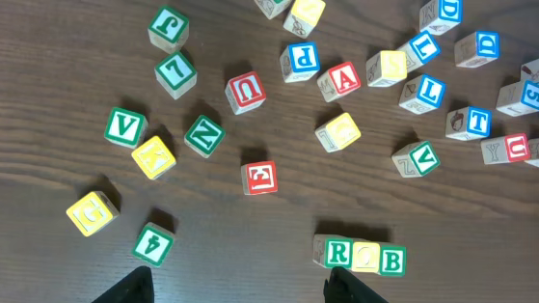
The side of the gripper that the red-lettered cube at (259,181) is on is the right.
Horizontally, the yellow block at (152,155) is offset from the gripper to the left.
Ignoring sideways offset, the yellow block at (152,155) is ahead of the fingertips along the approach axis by 7.8 in.
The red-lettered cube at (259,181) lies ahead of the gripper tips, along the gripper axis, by 7.9 in.
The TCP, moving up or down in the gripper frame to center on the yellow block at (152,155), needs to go 1.6 in down.
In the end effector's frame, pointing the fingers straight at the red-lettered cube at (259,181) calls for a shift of 0.9 in to the right and 2.7 in down.
